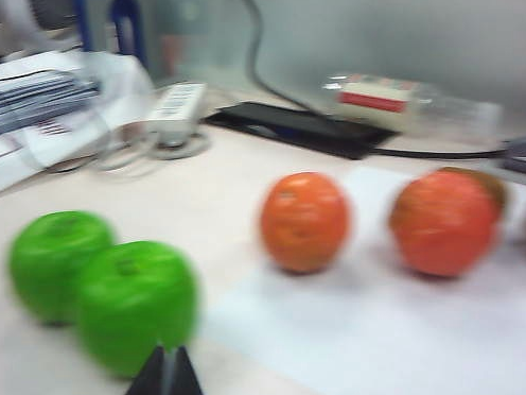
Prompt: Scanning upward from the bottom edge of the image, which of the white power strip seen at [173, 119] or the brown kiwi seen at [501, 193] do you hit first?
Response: the brown kiwi

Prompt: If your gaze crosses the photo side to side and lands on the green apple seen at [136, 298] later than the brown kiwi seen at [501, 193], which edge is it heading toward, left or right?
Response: left

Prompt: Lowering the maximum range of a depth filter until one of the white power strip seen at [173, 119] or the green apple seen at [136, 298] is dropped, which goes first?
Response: the white power strip

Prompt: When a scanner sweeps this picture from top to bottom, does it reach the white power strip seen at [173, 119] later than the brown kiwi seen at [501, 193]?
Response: no

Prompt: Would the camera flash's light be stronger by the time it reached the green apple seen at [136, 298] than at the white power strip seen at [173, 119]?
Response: yes

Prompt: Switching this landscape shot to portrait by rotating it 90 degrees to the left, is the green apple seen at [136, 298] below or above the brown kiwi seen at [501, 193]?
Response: below

